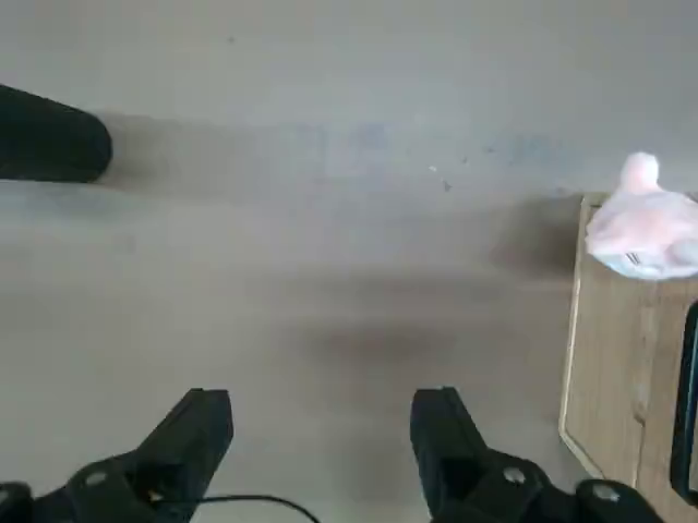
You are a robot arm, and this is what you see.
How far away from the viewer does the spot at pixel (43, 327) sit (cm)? 59.5 cm
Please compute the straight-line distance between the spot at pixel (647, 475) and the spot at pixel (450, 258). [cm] 30.6 cm
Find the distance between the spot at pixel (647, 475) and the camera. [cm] 40.8 cm
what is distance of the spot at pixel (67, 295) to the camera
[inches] 23.1 in
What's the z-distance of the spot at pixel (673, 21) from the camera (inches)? 19.9 in
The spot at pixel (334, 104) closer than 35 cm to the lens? no
